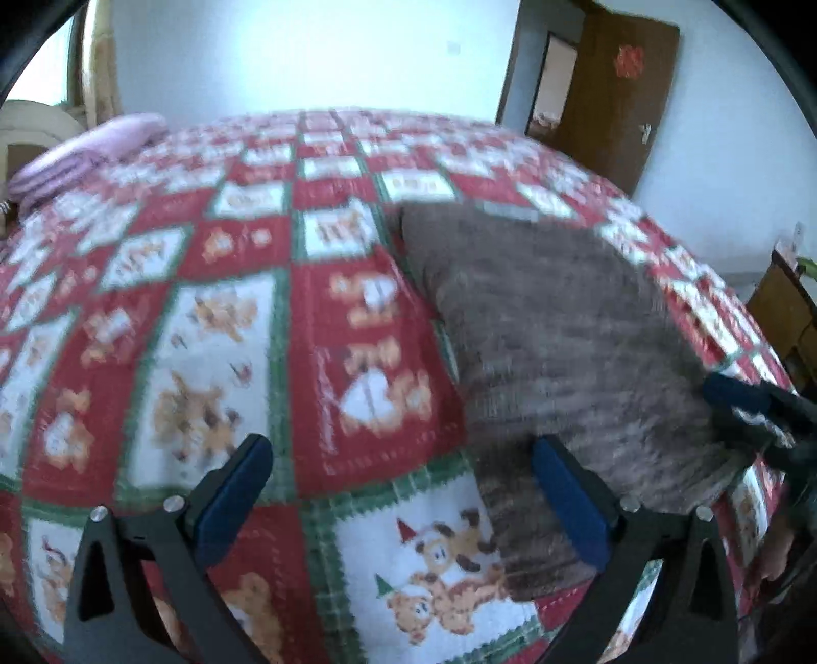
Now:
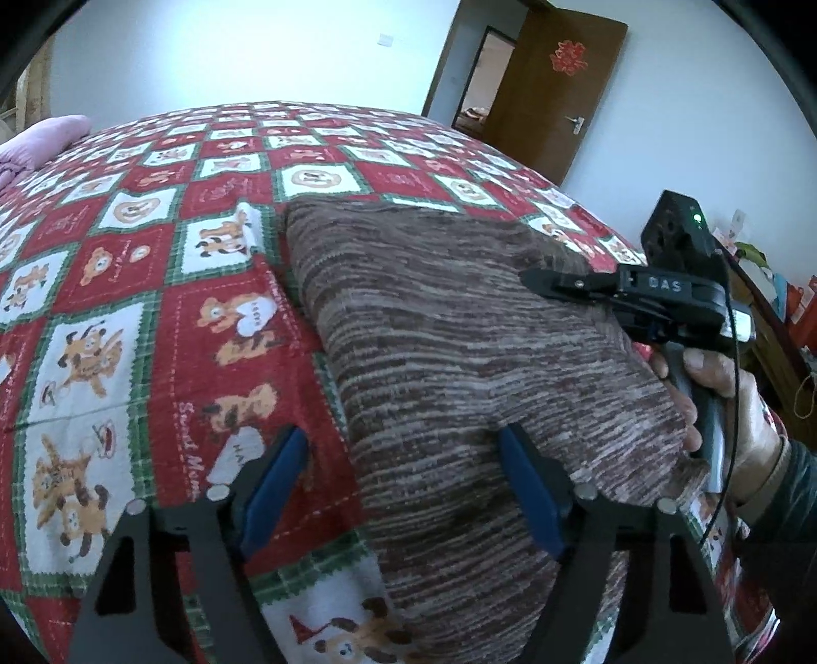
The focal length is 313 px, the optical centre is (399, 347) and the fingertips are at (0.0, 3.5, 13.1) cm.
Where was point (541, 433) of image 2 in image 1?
[607, 388]
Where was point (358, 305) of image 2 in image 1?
[468, 285]
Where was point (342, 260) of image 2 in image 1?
[453, 251]
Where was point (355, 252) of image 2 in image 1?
[462, 246]
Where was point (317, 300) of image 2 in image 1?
[434, 280]
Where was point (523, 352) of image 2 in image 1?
[593, 329]
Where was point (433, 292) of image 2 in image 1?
[523, 280]
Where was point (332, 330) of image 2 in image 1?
[448, 303]
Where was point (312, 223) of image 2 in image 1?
[422, 221]
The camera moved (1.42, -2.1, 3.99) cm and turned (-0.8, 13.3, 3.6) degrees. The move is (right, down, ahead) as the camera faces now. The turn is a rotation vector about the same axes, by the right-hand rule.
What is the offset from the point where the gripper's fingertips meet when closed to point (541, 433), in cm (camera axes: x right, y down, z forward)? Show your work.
Match in image 1: (607, 388)
Lens distortion: significant, but it mostly cancels in the depth
Corrected for the turn = (607, 388) rotated by (0.8, -13.3, -3.6) degrees = (516, 370)
Disparity in y = 370 − 433 = -63 px
Pixels from centre = 370 − 347 = 23 px
Depth = (focal length × move down − pixels from centre × move ahead) ÷ disparity = (313 × (-2.1) − 23 × 3.99) ÷ (-63) = (-657.3 − 91.77) ÷ (-63) = -749.07 ÷ (-63) = 11.9 cm
Right of the camera ≈ 6.0 cm
Down from the camera ≈ 3.6 cm
Offset = (right, down, depth) − fingertips = (6.0, 3.6, 11.9) − (0.0, 3.5, 13.1) = (6.0, 0.1, -1.2) cm
Between the fingers? no
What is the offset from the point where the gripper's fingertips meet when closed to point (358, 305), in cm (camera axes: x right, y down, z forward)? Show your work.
Match in image 1: (468, 285)
Lens distortion: too large to triangulate
Depth ≈ 12.7 cm
Right of the camera = (x − centre x) × depth ÷ focal length = (358 − 399) × 12.7 ÷ 313 = -1.7 cm
Down from the camera = (y − centre y) × depth ÷ focal length = (305 − 347) × 12.7 ÷ 313 = -1.7 cm
Offset = (right, down, depth) − fingertips = (-1.7, -1.7, 12.7) − (0.0, 3.5, 13.1) = (-1.7, -5.2, -0.4) cm
Between the fingers? no
